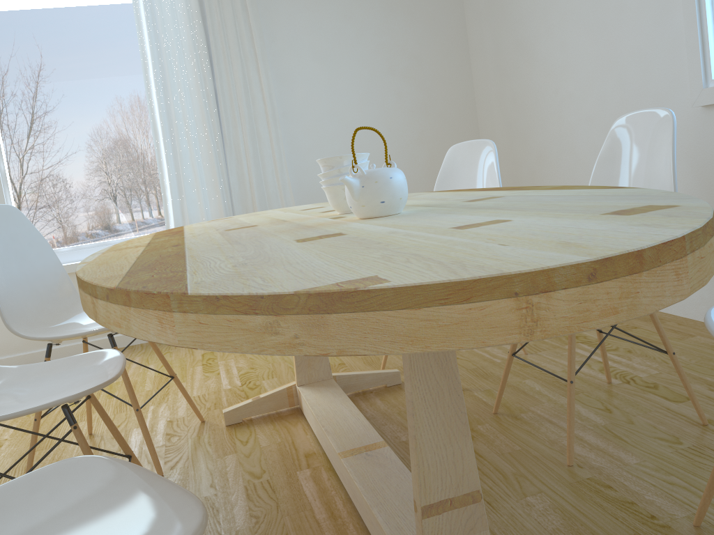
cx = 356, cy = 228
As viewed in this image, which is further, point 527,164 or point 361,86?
point 361,86

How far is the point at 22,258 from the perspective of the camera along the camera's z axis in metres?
2.11

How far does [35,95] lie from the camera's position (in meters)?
3.57

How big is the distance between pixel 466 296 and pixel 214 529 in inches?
50.7

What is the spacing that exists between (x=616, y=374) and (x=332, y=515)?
119cm

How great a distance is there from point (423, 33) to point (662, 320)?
2372 millimetres

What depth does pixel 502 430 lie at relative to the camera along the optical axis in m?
1.87

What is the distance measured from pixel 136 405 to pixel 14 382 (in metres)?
0.50

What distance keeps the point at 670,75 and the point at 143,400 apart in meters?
2.62

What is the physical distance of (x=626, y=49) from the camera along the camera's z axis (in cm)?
279

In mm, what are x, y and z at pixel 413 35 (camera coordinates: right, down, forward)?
(376, -1282, 4088)

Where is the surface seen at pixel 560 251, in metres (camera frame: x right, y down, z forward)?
(0.21, 0.02, 0.63)

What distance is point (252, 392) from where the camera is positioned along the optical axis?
8.34 ft

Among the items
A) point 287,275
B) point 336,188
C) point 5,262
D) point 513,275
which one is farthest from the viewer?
point 5,262

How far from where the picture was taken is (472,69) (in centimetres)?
421

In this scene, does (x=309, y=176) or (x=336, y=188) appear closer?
(x=336, y=188)

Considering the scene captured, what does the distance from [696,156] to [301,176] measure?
224cm

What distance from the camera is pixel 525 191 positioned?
1.56 m

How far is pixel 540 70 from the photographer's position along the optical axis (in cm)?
345

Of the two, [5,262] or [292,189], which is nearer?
[5,262]

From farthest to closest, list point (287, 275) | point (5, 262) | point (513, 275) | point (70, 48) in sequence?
1. point (70, 48)
2. point (5, 262)
3. point (287, 275)
4. point (513, 275)

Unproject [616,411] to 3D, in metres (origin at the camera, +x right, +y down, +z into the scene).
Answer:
(0.79, 0.56, 1.89)

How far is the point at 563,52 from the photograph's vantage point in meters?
3.23
